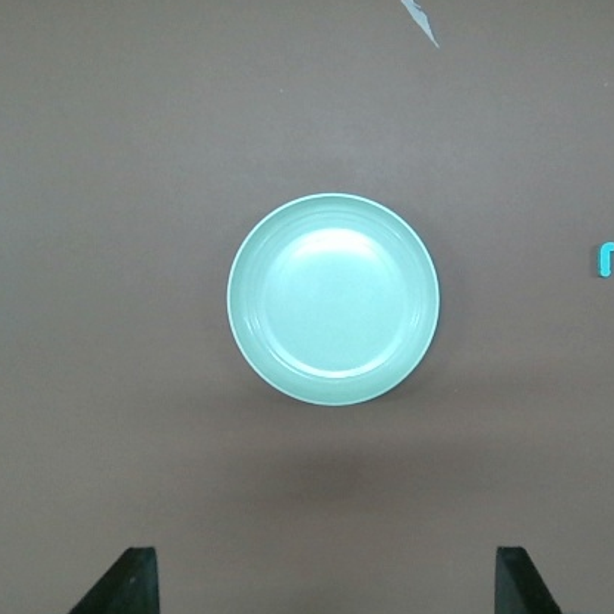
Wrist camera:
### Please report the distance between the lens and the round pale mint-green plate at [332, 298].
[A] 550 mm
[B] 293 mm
A

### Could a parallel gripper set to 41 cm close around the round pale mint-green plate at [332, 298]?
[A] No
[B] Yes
B

